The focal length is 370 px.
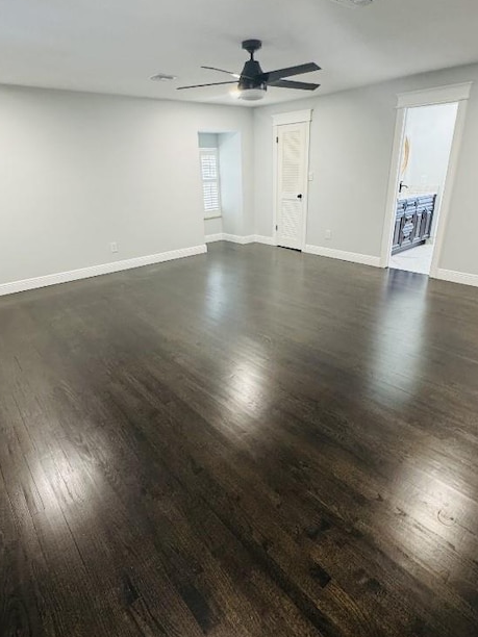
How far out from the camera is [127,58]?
3.32 metres

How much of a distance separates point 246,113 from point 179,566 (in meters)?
6.86

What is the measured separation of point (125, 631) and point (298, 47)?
13.3 feet

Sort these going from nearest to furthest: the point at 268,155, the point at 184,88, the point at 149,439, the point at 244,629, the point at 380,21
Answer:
1. the point at 244,629
2. the point at 149,439
3. the point at 380,21
4. the point at 184,88
5. the point at 268,155

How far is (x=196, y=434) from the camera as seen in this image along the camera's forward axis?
2.24 meters

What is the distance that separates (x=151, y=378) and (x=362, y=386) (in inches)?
61.7

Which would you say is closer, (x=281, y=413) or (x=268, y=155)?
(x=281, y=413)

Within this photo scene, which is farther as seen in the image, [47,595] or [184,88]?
[184,88]

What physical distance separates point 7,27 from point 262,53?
208 centimetres

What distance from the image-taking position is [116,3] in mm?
2236

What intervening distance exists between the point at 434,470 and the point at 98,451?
1.83m

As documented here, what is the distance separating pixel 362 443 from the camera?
2132 millimetres

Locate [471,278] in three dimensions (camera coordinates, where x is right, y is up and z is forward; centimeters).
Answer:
(294, 52, 464)

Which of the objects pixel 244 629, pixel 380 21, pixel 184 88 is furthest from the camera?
pixel 184 88

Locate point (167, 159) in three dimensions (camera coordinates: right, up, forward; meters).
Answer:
(-1.15, 2.55, 5.74)

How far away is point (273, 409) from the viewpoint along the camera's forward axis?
8.01ft

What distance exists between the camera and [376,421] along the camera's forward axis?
2.31 m

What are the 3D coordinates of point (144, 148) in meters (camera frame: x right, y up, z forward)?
(-1.45, 2.60, 5.46)

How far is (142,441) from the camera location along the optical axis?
2183mm

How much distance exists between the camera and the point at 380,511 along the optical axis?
1733mm

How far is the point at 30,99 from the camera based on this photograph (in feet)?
14.4

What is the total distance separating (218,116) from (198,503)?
242 inches

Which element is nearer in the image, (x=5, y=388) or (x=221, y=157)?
(x=5, y=388)
